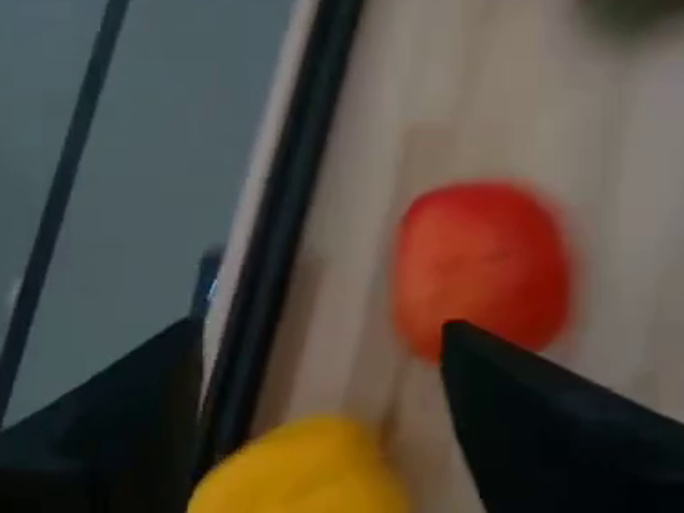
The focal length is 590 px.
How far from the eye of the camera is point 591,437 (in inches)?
2.69

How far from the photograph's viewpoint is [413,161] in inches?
11.42

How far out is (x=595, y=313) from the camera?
0.255m

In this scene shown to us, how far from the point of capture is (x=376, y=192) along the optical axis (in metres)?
0.293

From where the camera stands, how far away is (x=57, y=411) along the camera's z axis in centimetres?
6.6

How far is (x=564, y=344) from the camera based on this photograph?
25.7 cm

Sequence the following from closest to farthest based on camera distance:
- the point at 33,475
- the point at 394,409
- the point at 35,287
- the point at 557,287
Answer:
the point at 33,475
the point at 557,287
the point at 394,409
the point at 35,287

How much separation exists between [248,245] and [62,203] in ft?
4.803

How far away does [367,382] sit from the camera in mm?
279

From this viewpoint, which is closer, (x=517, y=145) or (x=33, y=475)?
(x=33, y=475)

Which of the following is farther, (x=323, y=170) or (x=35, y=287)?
(x=35, y=287)

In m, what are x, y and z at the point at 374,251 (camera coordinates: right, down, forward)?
(0.015, -0.003, 0.289)

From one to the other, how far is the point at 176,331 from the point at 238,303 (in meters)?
0.191

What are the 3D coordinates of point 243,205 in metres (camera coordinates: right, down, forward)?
(-0.052, -0.027, 0.304)

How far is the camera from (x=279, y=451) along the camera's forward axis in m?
0.232

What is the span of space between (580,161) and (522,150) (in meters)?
0.025

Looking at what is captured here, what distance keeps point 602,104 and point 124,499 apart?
262 mm

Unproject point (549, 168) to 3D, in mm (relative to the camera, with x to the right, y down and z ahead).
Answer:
(91, -39, 270)

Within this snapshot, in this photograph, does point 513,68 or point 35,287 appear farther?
point 35,287

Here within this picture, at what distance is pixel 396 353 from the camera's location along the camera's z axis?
278 mm

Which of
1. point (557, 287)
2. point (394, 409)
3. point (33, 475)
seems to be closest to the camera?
point (33, 475)

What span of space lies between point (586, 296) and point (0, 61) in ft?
6.431

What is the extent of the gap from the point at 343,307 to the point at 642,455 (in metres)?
0.228
